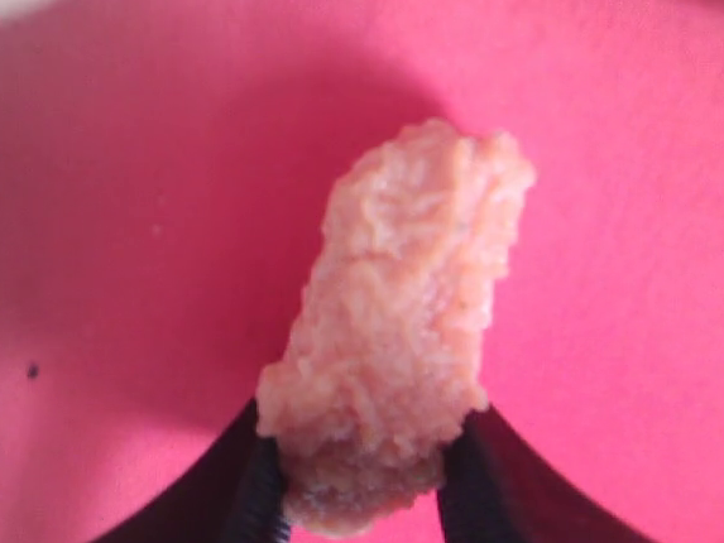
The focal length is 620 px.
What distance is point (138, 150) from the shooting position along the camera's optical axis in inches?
4.16

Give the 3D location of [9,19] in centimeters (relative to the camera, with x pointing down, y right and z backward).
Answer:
(-4.0, -5.5, -9.7)

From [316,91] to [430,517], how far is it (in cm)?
6.5

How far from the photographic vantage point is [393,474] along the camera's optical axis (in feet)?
0.305

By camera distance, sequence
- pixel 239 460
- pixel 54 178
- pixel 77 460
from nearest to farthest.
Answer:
pixel 239 460 < pixel 54 178 < pixel 77 460

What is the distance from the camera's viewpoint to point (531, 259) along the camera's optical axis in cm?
11.1

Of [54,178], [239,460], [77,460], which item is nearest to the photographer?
[239,460]

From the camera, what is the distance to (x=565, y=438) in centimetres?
12.8

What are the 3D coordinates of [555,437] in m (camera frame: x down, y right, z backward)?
(0.034, 0.039, -0.128)

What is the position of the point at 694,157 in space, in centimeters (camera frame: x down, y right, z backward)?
(-1.9, 5.4, -10.2)

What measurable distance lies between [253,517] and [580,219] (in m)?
0.071

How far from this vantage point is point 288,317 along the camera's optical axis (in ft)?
0.388

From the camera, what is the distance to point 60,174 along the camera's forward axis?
4.26 inches

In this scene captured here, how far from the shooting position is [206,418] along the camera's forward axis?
0.424 feet

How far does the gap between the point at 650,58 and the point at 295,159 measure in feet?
0.190

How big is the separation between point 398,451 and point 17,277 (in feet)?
0.257

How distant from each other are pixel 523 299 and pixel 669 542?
0.230 ft

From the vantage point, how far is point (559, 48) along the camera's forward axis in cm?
9.5

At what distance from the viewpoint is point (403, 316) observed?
0.288 feet

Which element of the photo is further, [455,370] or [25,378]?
[25,378]

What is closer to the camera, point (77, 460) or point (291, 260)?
point (291, 260)

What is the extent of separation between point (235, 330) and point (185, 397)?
0.020 m
